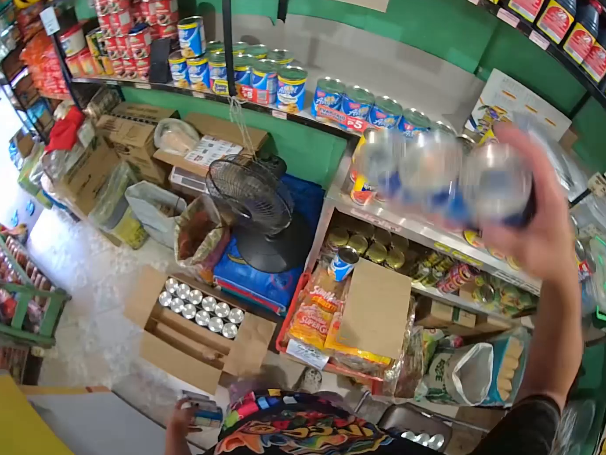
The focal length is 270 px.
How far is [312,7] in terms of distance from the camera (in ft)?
1.979

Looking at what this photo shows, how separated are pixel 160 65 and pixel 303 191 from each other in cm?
79.1

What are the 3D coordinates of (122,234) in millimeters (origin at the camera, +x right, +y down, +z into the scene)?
(-1115, 38, 1391)

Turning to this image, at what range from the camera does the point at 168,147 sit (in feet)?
3.658

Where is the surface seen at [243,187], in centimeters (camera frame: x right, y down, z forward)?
(-16.6, -11.1, 74.1)

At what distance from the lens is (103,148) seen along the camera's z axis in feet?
3.751

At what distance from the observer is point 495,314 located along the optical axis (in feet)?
2.907

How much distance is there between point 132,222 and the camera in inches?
52.21

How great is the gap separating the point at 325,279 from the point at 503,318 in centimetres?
82.8

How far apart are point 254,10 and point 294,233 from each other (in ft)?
3.037

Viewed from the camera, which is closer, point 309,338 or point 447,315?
point 309,338

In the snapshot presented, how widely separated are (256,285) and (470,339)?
3.529 feet

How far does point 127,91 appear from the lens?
1.304 metres

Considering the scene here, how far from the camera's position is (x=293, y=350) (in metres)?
0.848

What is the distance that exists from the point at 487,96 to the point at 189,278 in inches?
64.64

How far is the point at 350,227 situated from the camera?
958 millimetres

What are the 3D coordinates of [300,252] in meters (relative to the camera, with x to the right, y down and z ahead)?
(-0.009, 0.113, 1.197)

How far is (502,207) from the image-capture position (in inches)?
7.52

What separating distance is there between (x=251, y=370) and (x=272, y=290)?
1.276 feet
